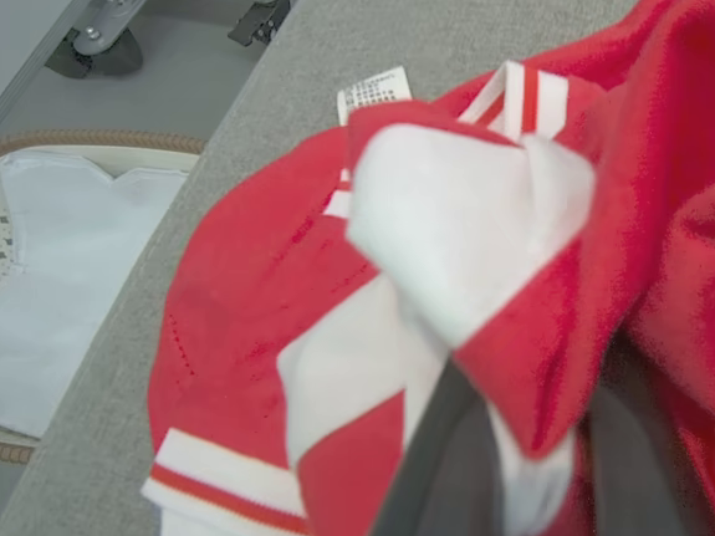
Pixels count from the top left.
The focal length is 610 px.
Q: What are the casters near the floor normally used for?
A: Allowing furniture or equipment to roll.
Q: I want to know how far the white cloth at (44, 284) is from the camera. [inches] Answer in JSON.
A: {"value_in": 22.8}
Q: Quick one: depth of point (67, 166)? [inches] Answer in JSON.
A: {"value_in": 22.5}
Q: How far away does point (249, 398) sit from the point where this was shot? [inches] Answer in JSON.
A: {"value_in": 6.3}
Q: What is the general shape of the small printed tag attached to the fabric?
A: Roughly rectangular.
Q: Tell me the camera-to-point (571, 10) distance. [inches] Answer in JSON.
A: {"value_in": 8.1}
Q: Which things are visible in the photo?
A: A red and white garment with a printed label, a grey textured surface, a white-lined container with a brown braided rim, caster wheels on the floor, and dark gripper fingers are visible.
